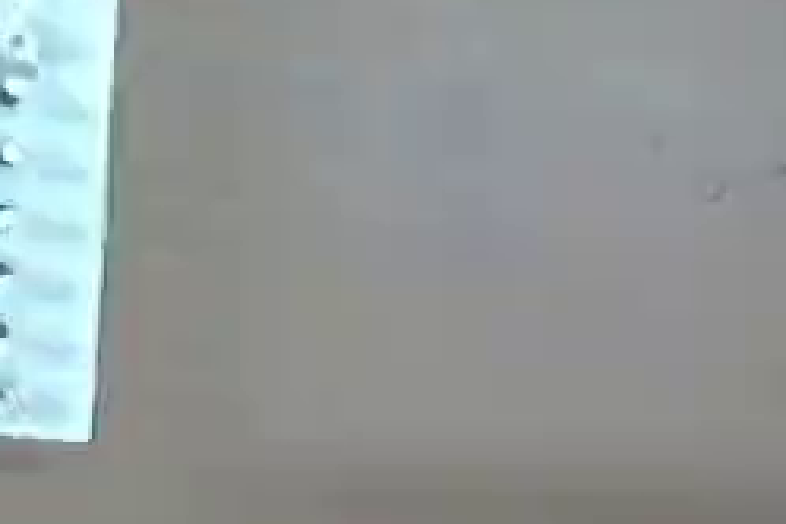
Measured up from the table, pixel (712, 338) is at 0.0 cm.
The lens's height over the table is 59.4 cm.
